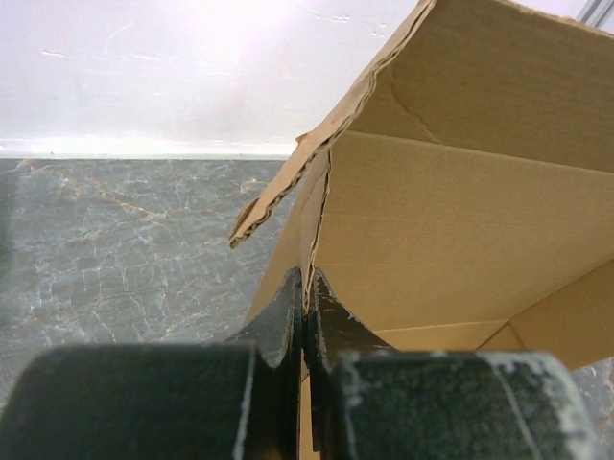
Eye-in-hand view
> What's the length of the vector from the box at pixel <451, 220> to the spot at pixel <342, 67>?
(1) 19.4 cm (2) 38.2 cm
2
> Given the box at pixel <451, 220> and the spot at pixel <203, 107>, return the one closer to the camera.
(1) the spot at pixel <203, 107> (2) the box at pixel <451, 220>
2
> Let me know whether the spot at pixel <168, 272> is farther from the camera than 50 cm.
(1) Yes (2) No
2
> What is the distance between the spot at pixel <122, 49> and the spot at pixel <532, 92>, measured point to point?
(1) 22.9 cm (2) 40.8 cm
2
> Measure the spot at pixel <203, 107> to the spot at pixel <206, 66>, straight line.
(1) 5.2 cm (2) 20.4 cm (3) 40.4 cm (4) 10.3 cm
1
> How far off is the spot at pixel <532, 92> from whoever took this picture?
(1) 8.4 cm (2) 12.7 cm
2
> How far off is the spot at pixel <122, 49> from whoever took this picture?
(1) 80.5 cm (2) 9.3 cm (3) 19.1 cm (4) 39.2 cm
4
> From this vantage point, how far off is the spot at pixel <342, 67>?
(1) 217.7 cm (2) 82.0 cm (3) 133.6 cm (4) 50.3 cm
4
